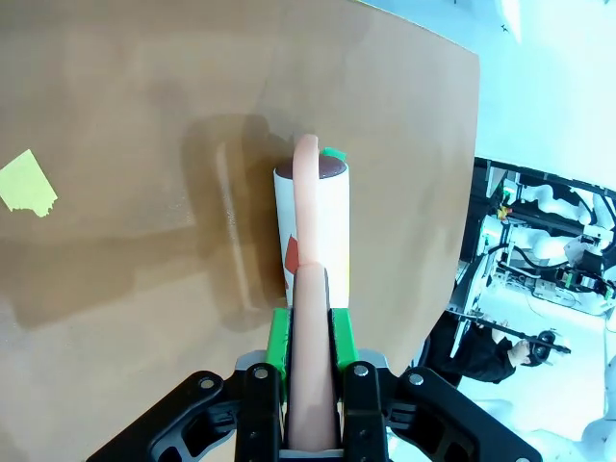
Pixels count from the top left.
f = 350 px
Prompt: Between the yellow tape scrap near (28,184) and point (121,352), which is at greater depth?
A) point (121,352)
B) the yellow tape scrap near (28,184)
Response: A)

Prompt: Between point (109,193) and the lint roller near (333,231), which is at greater depth?
A) the lint roller near (333,231)
B) point (109,193)
Response: A)

Prompt: Between point (469,139) and point (173,353), which is at greater depth?
A) point (173,353)
B) point (469,139)
Response: B)

Prompt: Between point (14,181) and point (220,219), which is at greater depth?
A) point (220,219)
B) point (14,181)
Response: A)

